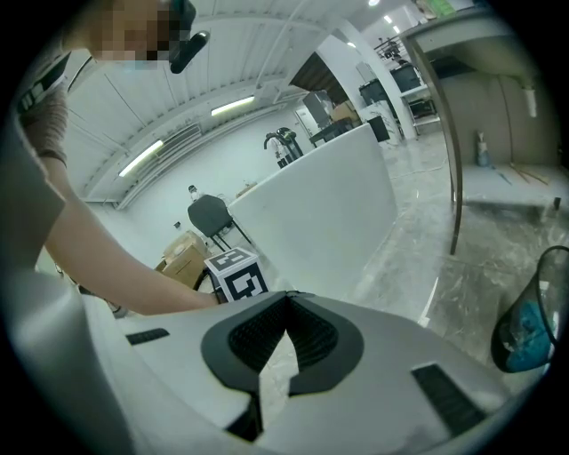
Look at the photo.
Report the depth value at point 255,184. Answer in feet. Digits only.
11.3
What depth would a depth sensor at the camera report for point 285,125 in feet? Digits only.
13.4
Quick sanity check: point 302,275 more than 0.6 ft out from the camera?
Yep
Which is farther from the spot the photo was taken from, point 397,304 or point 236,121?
point 236,121
